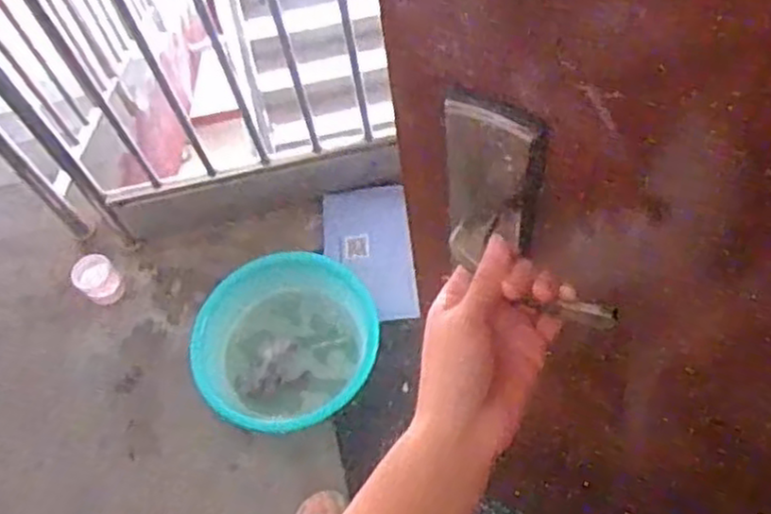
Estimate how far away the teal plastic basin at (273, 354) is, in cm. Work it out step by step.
Opposite edges: (188, 346), (379, 344)
Real span ≈ 40.5 cm
Apparent span = √((379 - 188)² + (346 - 344)²) = 191 px
Focal length ≈ 740 px
Depth = focal length · real span / apparent span = 740 · 40.5 / 191 = 156.9 cm
